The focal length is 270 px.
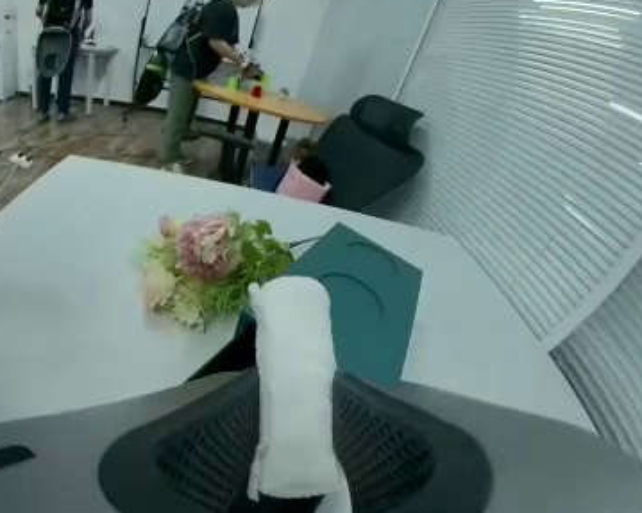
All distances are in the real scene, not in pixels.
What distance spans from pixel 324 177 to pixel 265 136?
2.25m

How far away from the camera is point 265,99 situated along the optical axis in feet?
5.44

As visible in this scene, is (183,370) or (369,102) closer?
(183,370)

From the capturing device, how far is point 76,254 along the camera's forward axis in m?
0.26

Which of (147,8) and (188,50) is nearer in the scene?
(188,50)

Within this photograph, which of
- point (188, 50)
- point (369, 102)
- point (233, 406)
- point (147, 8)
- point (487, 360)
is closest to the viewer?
point (233, 406)

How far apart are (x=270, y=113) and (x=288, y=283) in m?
1.61

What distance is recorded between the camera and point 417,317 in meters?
0.43

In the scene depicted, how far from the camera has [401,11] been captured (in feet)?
3.67

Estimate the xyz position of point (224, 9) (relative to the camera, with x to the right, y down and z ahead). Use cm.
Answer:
(-57.7, -155.4, 124.1)

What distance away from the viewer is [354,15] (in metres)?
1.67

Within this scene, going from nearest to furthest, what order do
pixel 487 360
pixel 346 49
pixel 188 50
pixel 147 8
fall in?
pixel 487 360
pixel 188 50
pixel 346 49
pixel 147 8

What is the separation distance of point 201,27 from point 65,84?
1.90 meters

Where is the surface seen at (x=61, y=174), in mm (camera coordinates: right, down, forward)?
(-457, -141, 341)

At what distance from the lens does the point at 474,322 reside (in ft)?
1.57

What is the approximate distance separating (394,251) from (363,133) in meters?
0.71

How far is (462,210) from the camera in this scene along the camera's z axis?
79.6 cm

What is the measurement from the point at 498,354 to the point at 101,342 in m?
0.58

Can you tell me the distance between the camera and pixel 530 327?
55.2 cm

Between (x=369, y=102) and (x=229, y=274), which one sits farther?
(x=369, y=102)

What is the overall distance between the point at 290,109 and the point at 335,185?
37.80 inches

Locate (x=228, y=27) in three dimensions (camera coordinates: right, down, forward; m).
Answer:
(-0.569, -1.468, 1.324)

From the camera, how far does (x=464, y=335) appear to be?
439mm
